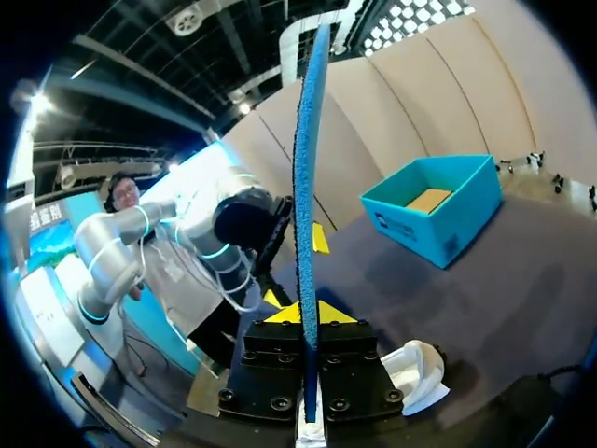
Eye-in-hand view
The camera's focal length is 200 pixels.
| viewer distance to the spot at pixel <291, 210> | 264 mm. |
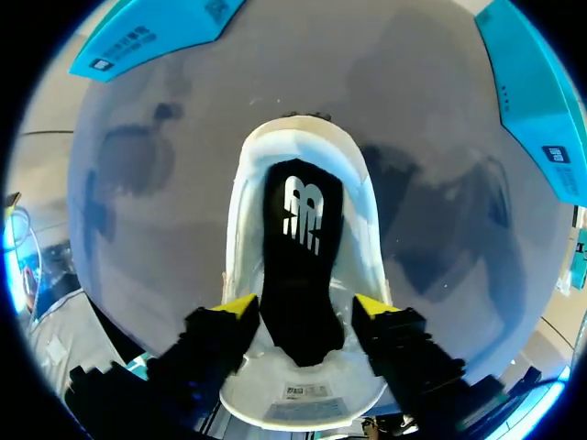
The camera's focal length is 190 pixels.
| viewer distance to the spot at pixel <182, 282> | 214 mm. |
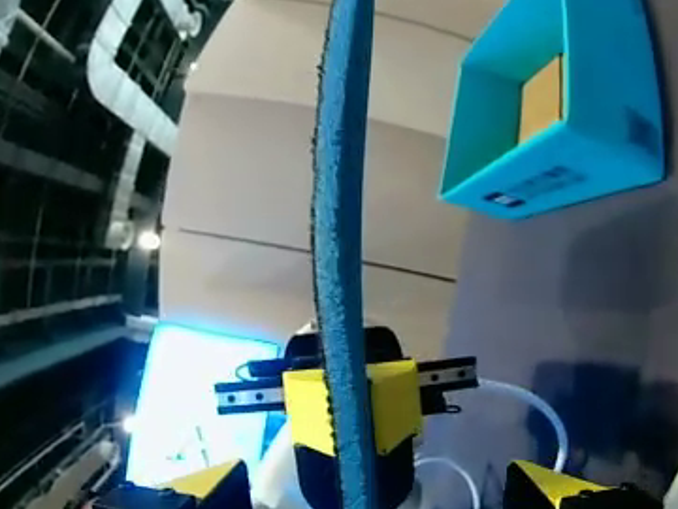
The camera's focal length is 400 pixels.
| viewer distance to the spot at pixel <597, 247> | 409 mm. |
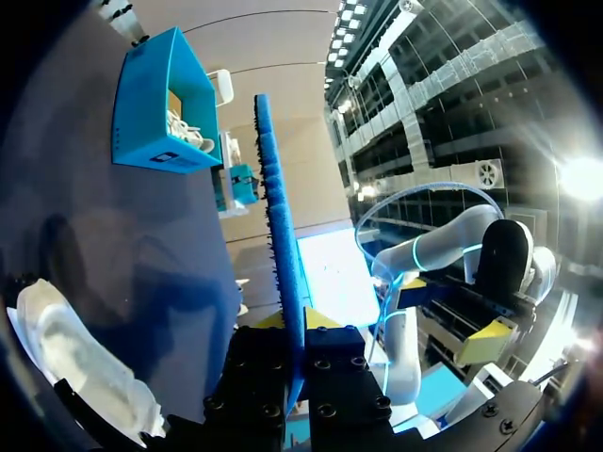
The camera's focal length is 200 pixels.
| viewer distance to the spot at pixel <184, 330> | 395 mm. |
